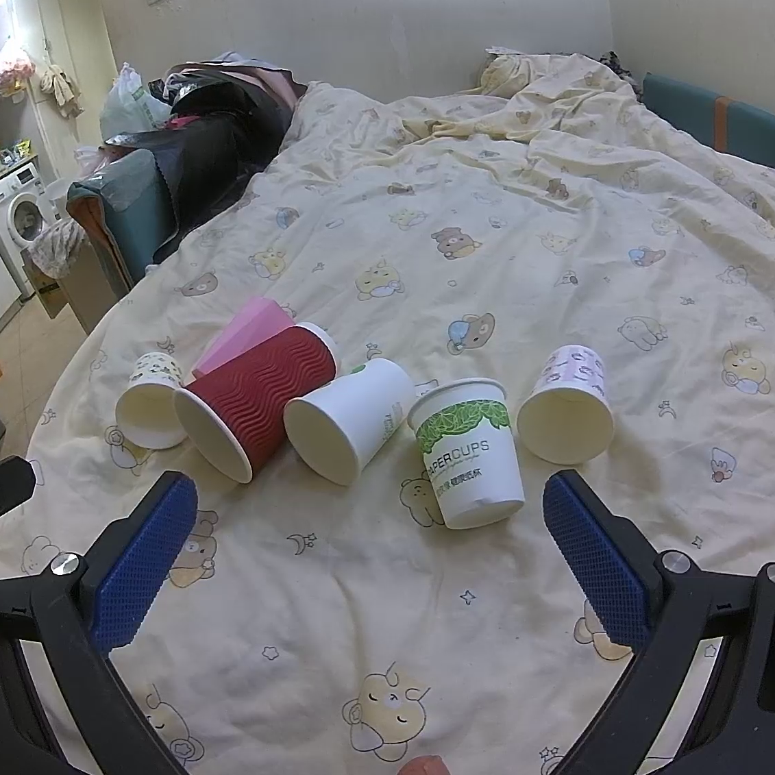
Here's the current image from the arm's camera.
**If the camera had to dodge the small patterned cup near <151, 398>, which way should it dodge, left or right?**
Right.

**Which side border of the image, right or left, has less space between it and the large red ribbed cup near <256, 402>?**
Left.

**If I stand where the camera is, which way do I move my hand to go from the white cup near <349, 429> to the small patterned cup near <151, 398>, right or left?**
Left.

